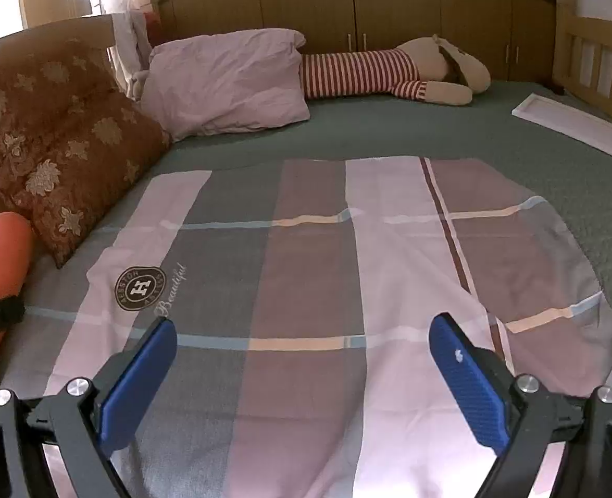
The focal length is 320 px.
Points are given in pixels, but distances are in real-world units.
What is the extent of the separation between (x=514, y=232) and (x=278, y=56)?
31.47 inches

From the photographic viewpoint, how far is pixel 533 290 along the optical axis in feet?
1.06

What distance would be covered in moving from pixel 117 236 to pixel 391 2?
4.245ft

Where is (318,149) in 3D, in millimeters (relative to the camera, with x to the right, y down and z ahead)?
(27, -211, 660)

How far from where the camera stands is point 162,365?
94mm

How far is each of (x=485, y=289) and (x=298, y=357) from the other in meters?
0.23

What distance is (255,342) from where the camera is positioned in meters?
0.33

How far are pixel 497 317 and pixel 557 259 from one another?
0.495 feet

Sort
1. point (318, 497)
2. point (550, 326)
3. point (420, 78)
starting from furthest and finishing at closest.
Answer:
point (420, 78) → point (550, 326) → point (318, 497)

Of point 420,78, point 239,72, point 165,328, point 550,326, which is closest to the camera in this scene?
point 165,328

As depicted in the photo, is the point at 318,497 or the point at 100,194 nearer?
the point at 318,497

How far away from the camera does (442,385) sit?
0.26 metres

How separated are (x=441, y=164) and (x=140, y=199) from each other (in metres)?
0.59

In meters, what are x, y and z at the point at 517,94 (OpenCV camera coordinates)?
(0.847, -0.601, 0.961)

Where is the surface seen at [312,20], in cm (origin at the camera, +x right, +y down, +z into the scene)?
(2.5, -91.9, 106.0)

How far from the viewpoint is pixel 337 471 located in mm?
218

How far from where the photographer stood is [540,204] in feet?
1.35

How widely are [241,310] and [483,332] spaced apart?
0.884ft

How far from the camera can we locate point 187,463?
22.6 centimetres

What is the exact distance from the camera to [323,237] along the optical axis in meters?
0.44

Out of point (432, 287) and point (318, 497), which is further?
point (432, 287)

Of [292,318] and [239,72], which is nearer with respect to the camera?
[292,318]

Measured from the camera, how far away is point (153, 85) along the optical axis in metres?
0.75
